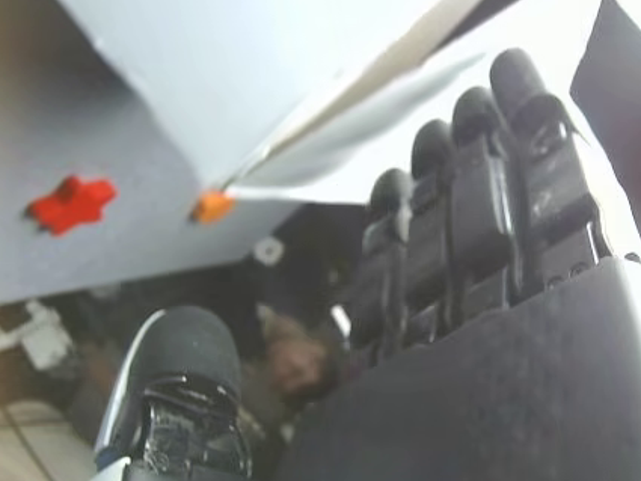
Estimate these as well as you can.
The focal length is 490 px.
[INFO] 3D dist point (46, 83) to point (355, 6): 249 millimetres
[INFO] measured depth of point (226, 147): 156 millimetres
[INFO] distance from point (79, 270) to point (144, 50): 445 millimetres
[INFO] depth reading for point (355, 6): 140 millimetres
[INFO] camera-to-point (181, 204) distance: 577 millimetres
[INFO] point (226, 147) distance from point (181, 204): 439 millimetres
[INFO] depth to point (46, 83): 321 millimetres
